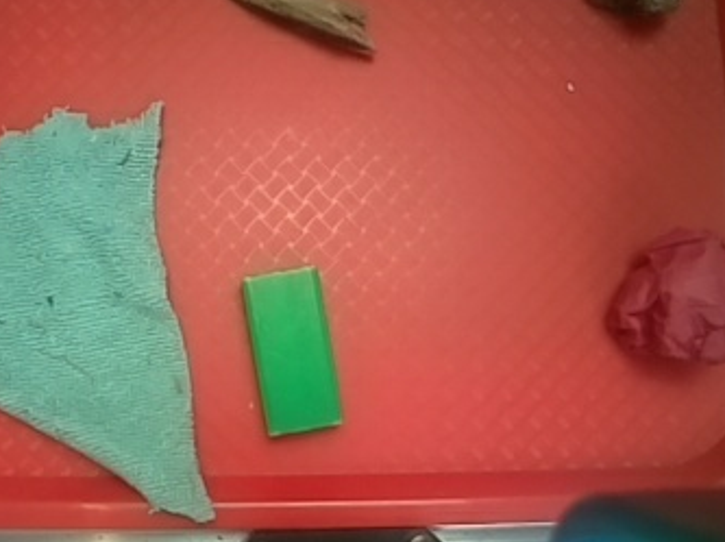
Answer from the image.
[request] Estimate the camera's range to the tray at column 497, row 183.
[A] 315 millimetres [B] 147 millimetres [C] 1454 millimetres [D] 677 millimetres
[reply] A
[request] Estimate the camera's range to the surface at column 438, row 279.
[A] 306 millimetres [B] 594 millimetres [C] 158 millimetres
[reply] A
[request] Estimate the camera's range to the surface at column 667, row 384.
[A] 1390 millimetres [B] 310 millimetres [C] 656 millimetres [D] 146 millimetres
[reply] B
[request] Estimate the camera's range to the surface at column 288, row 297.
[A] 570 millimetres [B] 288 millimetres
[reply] B
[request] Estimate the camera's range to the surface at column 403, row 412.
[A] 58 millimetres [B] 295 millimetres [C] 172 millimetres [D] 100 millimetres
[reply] B
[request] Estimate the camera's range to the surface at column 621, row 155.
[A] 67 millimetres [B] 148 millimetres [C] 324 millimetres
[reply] C
